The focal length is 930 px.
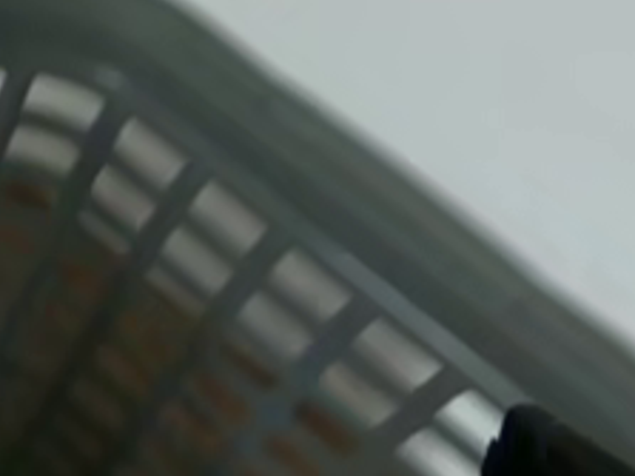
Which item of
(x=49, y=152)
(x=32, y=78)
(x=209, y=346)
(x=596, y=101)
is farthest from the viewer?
(x=596, y=101)

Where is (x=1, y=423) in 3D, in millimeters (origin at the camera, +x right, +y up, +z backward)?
(-140, -82, -402)

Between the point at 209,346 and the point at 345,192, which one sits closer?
the point at 345,192

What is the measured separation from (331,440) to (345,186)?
0.103 m

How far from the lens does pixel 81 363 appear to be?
14.55 inches

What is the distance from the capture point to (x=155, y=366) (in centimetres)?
35.8

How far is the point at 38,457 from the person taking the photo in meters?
0.406

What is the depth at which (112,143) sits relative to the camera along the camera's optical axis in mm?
305

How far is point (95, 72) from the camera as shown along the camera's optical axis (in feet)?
0.945

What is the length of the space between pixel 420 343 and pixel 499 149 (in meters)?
0.186

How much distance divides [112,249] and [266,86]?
3.57 inches

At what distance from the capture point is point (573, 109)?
17.59 inches

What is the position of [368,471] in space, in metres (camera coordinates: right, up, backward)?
(0.015, -0.080, -0.343)

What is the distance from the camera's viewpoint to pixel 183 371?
35.5 cm

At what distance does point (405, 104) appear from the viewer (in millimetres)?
473

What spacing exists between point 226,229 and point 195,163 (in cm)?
2.5

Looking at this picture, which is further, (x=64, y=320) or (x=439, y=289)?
(x=64, y=320)

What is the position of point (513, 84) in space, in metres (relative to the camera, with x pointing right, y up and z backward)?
(0.089, 0.073, -0.449)

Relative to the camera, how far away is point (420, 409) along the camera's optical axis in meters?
0.321

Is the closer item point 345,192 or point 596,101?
point 345,192

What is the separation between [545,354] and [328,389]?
7.5cm

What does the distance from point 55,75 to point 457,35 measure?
0.733ft

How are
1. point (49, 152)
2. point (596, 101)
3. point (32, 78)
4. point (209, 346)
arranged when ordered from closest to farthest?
point (32, 78) < point (49, 152) < point (209, 346) < point (596, 101)
